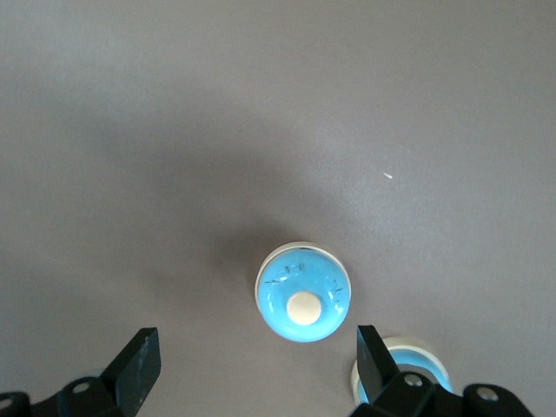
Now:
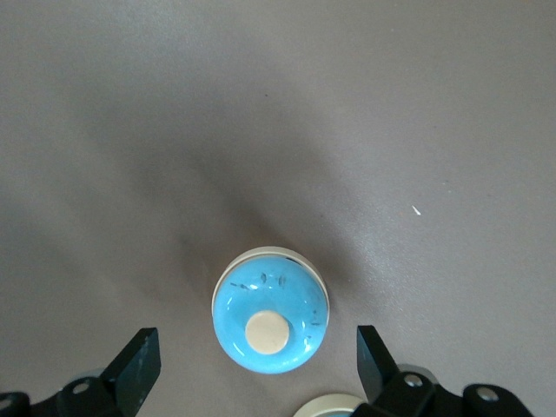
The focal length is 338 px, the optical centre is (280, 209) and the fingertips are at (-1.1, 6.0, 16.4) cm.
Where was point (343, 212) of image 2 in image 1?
[331, 197]
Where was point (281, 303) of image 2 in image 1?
[307, 283]
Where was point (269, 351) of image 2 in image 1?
[310, 321]
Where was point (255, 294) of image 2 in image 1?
[285, 283]
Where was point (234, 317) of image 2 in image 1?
[276, 305]
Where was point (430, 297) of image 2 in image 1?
[426, 239]
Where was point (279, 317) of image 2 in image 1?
[309, 294]
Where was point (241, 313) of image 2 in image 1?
[280, 300]
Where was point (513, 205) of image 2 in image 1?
[463, 143]
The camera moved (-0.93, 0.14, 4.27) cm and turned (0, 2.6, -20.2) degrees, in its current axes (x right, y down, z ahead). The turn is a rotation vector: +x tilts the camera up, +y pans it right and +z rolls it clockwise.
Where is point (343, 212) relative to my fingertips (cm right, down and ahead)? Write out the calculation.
Same point in image 1: (331, 197)
Lens distortion: small
With the camera's turn undone = (331, 197) rotated by (0, -2.6, 20.2) degrees = (317, 213)
Shift in x = 317 − 343 = -26 px
Pixels from centre = 317 − 280 = 37 px
Depth = (focal length × move right − pixels from centre × move ahead) / shift = (338 × (-0.93) − 37 × 4.27) / (-26) = (-314.34 − 157.99) / (-26) = -472.33 / (-26) = 18.2 cm
Right of the camera = (x − centre x) × depth / focal length = (343 − 280) × 18.2 / 338 = 3.4 cm
Down from the camera = (y − centre y) × depth / focal length = (212 − 209) × 18.2 / 338 = 0.2 cm
Offset = (right, down, depth) − fingertips = (3.4, 0.2, 18.2) − (-1.1, 6.0, 16.4) = (4.5, -5.8, 1.8) cm
Would closing now pinch that exact spot? no
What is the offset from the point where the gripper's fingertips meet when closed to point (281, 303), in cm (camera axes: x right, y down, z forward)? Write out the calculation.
Same point in image 1: (307, 283)
Lens distortion: small
With the camera's turn undone = (307, 283) rotated by (0, -2.6, 20.2) degrees = (265, 285)
Shift in y = 285 − 303 = -18 px
Pixels from centre = 285 − 209 = 76 px
Depth = (focal length × move down − pixels from centre × move ahead) / shift = (338 × 0.14 − 76 × 4.27) / (-18) = (47.32 − 324.52) / (-18) = -277.2 / (-18) = 15.4 cm
Right of the camera = (x − centre x) × depth / focal length = (281 − 280) × 15.4 / 338 = 0.0 cm
Down from the camera = (y − centre y) × depth / focal length = (303 − 209) × 15.4 / 338 = 4.3 cm
Offset = (right, down, depth) − fingertips = (0.0, 4.3, 15.4) − (-1.1, 6.0, 16.4) = (1.1, -1.7, -1.0) cm
Would closing now pinch that exact spot? maybe
